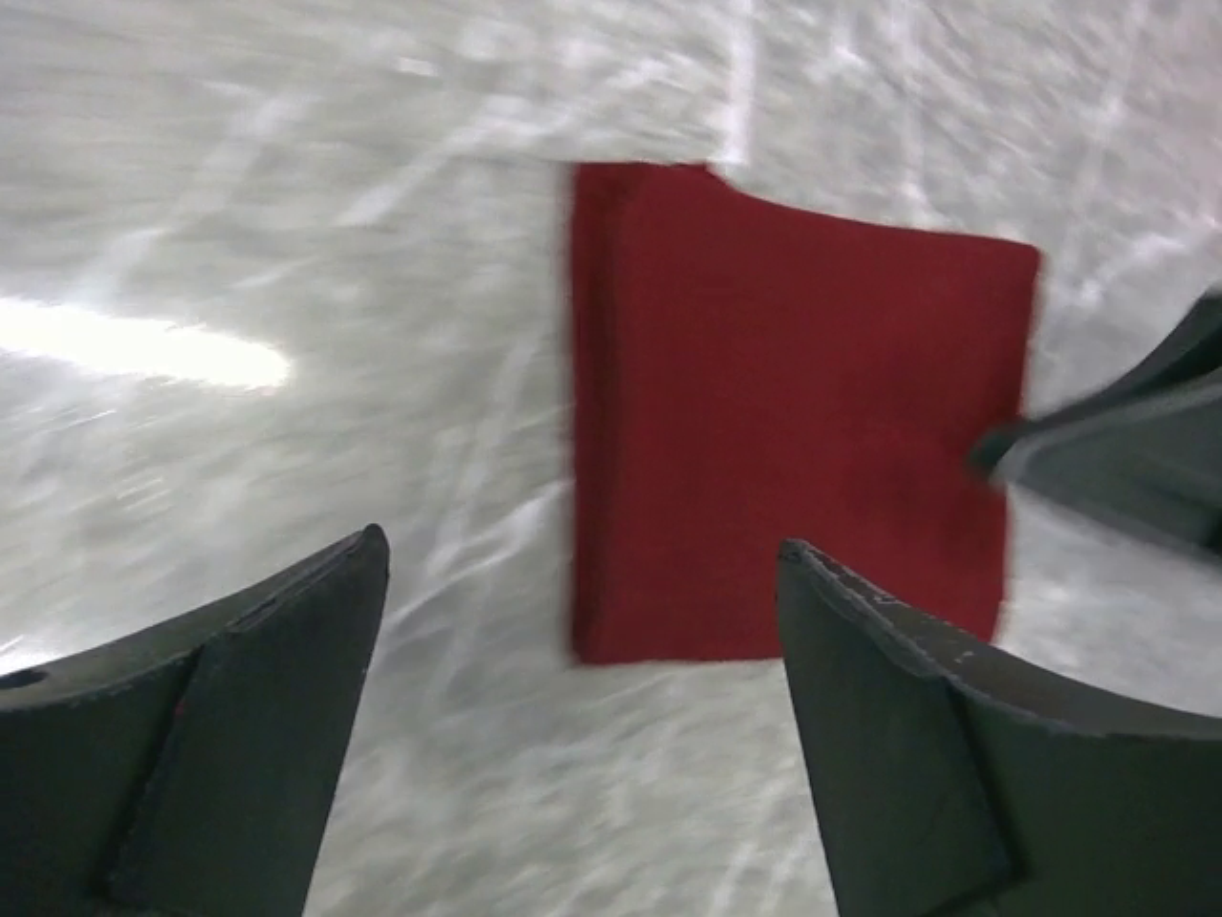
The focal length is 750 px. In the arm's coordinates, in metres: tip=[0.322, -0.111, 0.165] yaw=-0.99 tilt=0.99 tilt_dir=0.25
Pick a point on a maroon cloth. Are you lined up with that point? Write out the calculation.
Maroon cloth: at (791, 373)
Where the gripper would land, going straight down: (417, 517)
Gap right in the image ≈ 0.165 m
Gap up in the image ≈ 0.066 m
Image right, in the arm's axes = (cos(yaw), sin(yaw)) = (cos(-0.99), sin(-0.99)) = (0.549, -0.836)
Image up, in the arm's axes = (-sin(yaw), cos(yaw)) = (0.836, 0.549)
Move = gap right × image right + gap up × image up = 0.165 × (0.549, -0.836) + 0.066 × (0.836, 0.549) = (0.146, -0.102) m
Goal = tip + move = (0.322, -0.111) + (0.146, -0.102) = (0.468, -0.213) m
Distance to move = √(0.146² + (-0.102)²) = 0.178 m
Lined up (within 0.02 m)? 0.178 ≥ 0.02, so no
